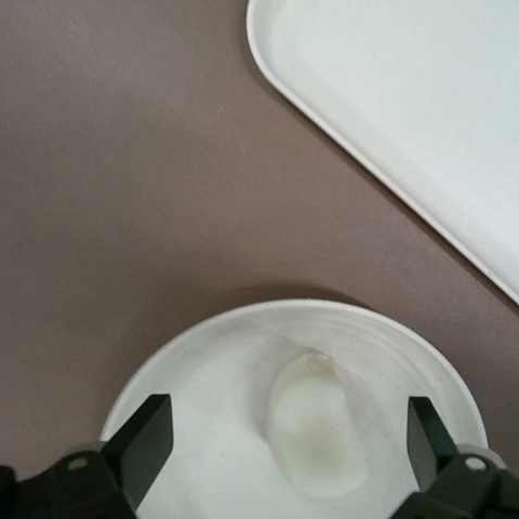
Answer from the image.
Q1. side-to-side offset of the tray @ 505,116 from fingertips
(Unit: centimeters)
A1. 10.6 cm right or so.

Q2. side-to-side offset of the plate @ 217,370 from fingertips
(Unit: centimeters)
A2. 3.9 cm left or so.

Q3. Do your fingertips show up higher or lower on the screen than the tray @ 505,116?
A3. The fingertips are lower in the 2D image.

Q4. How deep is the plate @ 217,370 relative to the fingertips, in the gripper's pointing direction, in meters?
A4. Around 0.048 m to go.

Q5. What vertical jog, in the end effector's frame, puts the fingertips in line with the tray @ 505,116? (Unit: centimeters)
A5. The gripper should go 13.2 cm up.

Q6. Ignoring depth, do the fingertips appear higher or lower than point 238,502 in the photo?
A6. The fingertips are higher in the photo.

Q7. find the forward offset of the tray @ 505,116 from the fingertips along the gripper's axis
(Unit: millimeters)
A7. About 58 mm.

